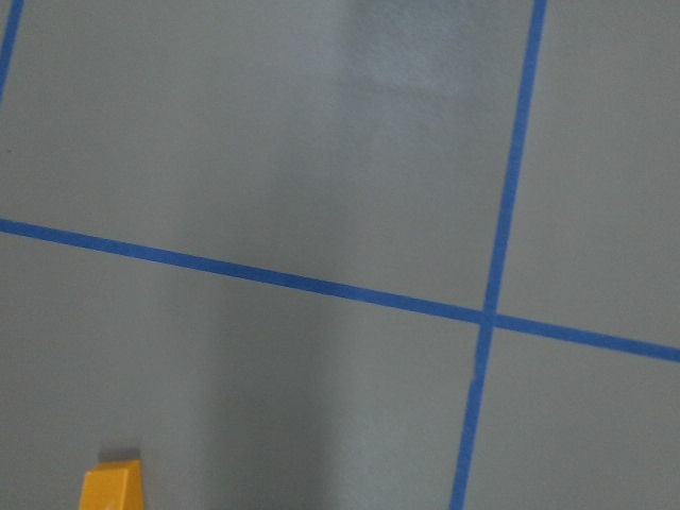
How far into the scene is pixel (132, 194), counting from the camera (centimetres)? 37.3
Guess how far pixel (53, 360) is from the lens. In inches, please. 14.5
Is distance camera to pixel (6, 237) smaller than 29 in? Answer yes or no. yes
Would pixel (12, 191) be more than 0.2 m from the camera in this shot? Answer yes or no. yes
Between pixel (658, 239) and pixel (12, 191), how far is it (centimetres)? 48.7
